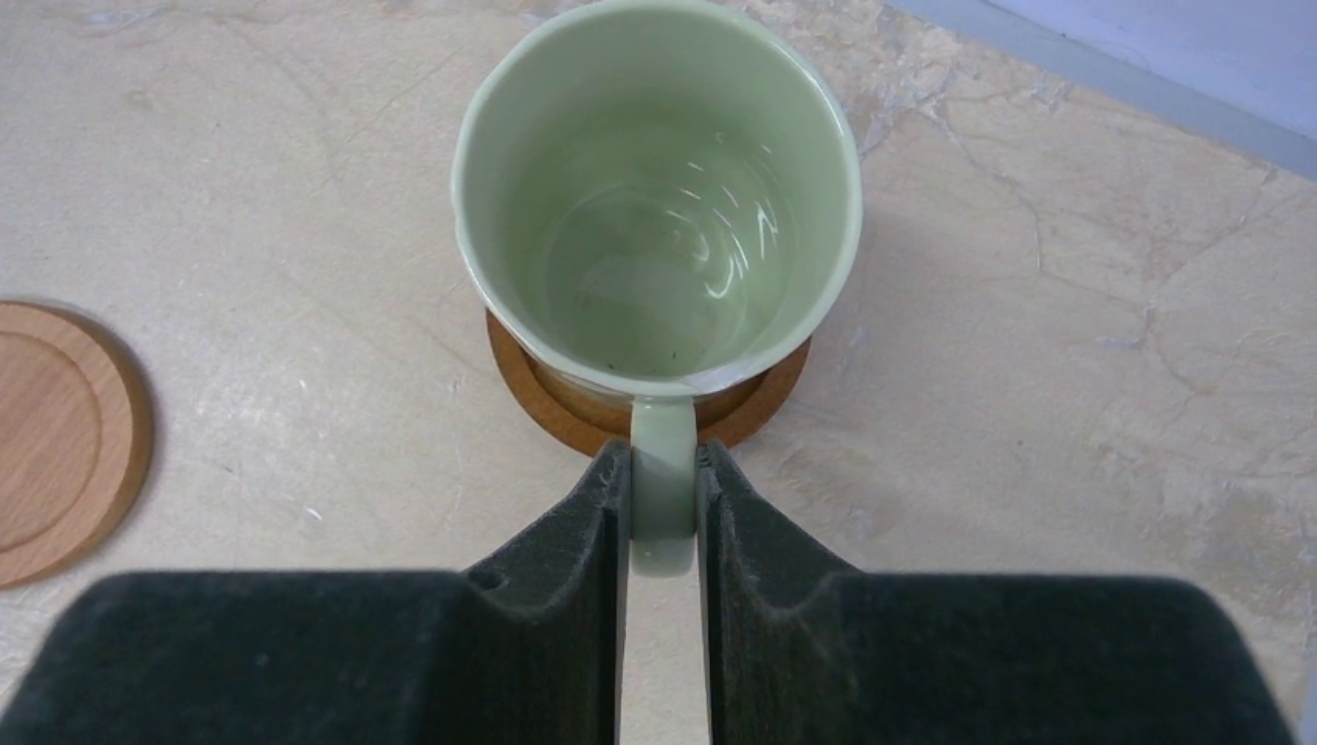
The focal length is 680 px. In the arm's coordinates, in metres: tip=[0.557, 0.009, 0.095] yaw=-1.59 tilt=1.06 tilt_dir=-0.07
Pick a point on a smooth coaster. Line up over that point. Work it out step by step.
Smooth coaster: at (75, 404)
Going straight down, the gripper lands at: (663, 452)
Offset right in the picture ≈ -0.181 m
Offset up in the picture ≈ 0.020 m
Picture right, in the arm's axes = (cos(yaw), sin(yaw)) = (cos(-1.59), sin(-1.59)) = (-0.019, -1.000)
Picture up, in the arm's axes = (-sin(yaw), cos(yaw)) = (1.000, -0.019)
Move = offset right * picture right + offset up * picture up = -0.181 * (-0.019, -1.000) + 0.020 * (1.000, -0.019) = (0.023, 0.181) m
New position = tip + move = (0.557, 0.009) + (0.023, 0.181) = (0.580, 0.190) m
Distance to move = sqrt(0.023^2 + 0.181^2) = 0.182 m
Lined up to begin with (within 0.02 m)? 0.182 >= 0.02, so no
